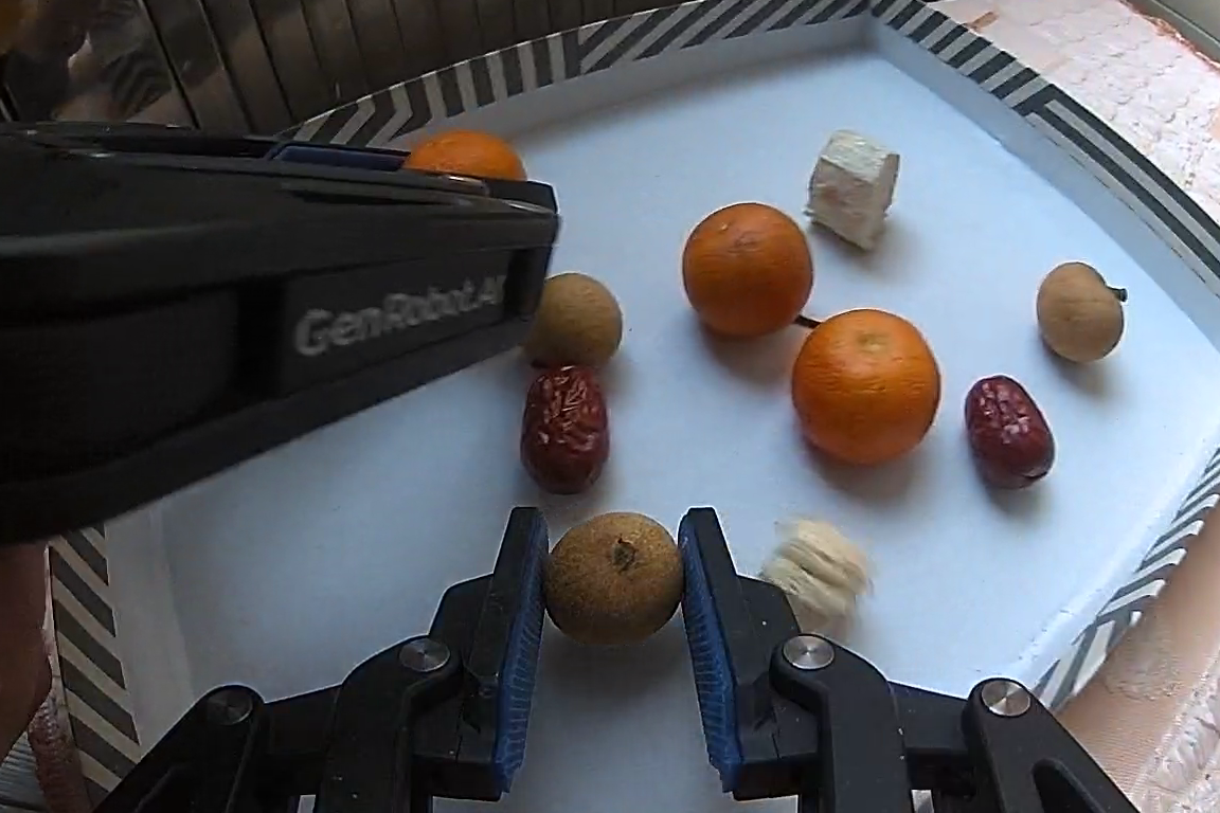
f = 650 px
Hey, which is nearer the camera, the small brown fruit at 615,571 or the small orange fruit at 745,255? Use a full sentence. Between the small brown fruit at 615,571 and the small orange fruit at 745,255, the one more in the foreground is the small brown fruit.
how far away is the small orange fruit at 745,255 from the small brown fruit at 615,571
Use a full sentence. The small brown fruit at 615,571 and the small orange fruit at 745,255 sit about 75 millimeters from each other.
Quick check: width of the small orange fruit at 745,255? Use a full sentence. Measured across, the small orange fruit at 745,255 comes to 31 millimeters.
I'd like to know the width of the wrinkled red date at 562,441. Use a full sentence. From the image, the width of the wrinkled red date at 562,441 is estimated at 18 millimeters.
How long is the wrinkled red date at 562,441, measured along its longest visible side? Use a full sentence. The real-world length of the wrinkled red date at 562,441 comes to approximately 27 millimeters.
What's the camera depth reading for the wrinkled red date at 562,441? Use a full sentence. The wrinkled red date at 562,441 is at a depth of 132 millimeters.
